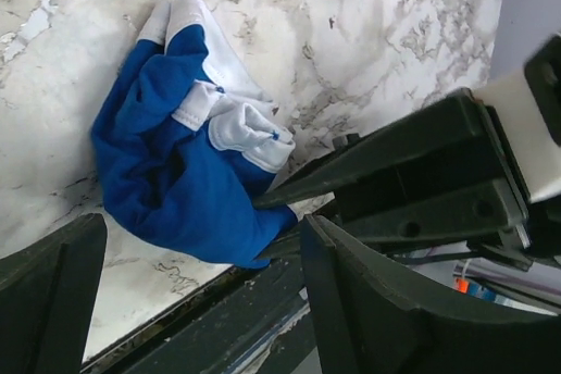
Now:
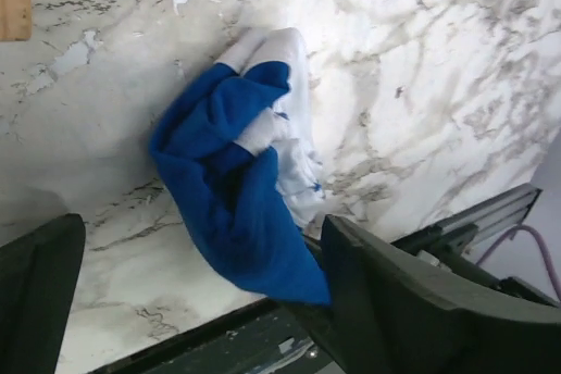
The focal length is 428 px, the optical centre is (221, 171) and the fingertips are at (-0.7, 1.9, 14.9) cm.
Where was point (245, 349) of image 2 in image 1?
[267, 299]
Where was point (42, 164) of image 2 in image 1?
[33, 125]
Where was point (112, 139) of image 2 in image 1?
[88, 95]
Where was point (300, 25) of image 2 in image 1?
out of view
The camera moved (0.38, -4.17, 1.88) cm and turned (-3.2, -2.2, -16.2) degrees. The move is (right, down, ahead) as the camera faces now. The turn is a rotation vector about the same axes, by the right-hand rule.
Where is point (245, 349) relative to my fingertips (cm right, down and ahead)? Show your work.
Match in image 1: (267, 299)
Lens distortion: small
Corrected for the turn = (267, 299) rotated by (3.2, 2.2, 16.2) degrees = (249, 284)
Parallax in y = 284 - 349 = -65 px
Pixels from centre = 284 - 171 = 113 px
Depth = (focal length * move down - pixels from centre * move ahead) / parallax = (428 * (-4.17) - 113 * 1.88) / (-65) = (-1784.76 - 212.44) / (-65) = -1997.2 / (-65) = 30.7 cm
Right of the camera = (x - centre x) * depth / focal length = (245 - 221) * 30.7 / 428 = 1.7 cm
Down from the camera = (y - centre y) * depth / focal length = (349 - 171) * 30.7 / 428 = 12.8 cm
From the fingertips = (right, down, depth) - fingertips = (1.7, 12.8, 30.7) - (-0.7, 1.9, 14.9) = (2.4, 10.9, 15.8) cm
Between the fingers? no
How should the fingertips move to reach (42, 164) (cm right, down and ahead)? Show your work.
Match in image 1: (33, 125)
Lens distortion: small
Corrected for the turn = (33, 125) rotated by (3.2, 2.2, 16.2) degrees = (74, 54)
Parallax in y = 54 - 164 = -110 px
Pixels from centre = 54 - 171 = -117 px
Depth = (focal length * move down - pixels from centre * move ahead) / parallax = (428 * (-4.17) - (-117) * 1.88) / (-110) = (-1784.76 - (-219.96)) / (-110) = -1564.8 / (-110) = 14.2 cm
Right of the camera = (x - centre x) * depth / focal length = (42 - 221) * 14.2 / 428 = -5.9 cm
Down from the camera = (y - centre y) * depth / focal length = (164 - 171) * 14.2 / 428 = -0.2 cm
From the fingertips = (right, down, depth) - fingertips = (-5.9, -0.2, 14.2) - (-0.7, 1.9, 14.9) = (-5.2, -2.1, -0.7) cm
Between the fingers? no
